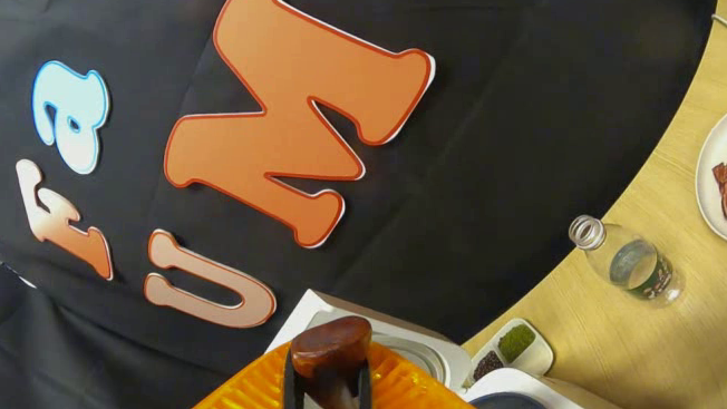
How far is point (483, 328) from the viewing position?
2.182ft

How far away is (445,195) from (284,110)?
0.867 ft

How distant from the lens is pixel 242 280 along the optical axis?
63.1 centimetres

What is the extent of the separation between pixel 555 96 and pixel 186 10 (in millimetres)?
526

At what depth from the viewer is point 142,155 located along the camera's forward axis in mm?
497

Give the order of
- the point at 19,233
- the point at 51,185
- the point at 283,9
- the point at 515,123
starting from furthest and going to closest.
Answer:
the point at 19,233 > the point at 51,185 > the point at 515,123 > the point at 283,9

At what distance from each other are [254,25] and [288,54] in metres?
0.07

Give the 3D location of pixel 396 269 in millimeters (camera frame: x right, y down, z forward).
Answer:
(56, 123, 590)

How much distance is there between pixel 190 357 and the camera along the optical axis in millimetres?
821

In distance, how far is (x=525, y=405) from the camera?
0.963 feet

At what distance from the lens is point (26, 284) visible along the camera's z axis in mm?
678

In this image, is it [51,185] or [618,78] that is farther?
[51,185]

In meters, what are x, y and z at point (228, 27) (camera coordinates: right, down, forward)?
(-0.173, -0.264, 0.393)

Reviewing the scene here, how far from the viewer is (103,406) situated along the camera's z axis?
55.6 cm

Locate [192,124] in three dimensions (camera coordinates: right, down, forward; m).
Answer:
(-0.248, -0.131, 0.467)

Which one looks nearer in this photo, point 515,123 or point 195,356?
point 515,123

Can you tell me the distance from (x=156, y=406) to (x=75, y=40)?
3.094 ft

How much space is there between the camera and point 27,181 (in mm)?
526

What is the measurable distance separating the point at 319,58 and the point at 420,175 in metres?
0.23

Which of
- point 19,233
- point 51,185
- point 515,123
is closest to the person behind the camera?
point 515,123

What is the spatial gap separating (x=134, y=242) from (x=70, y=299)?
439 mm

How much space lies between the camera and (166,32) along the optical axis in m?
0.39
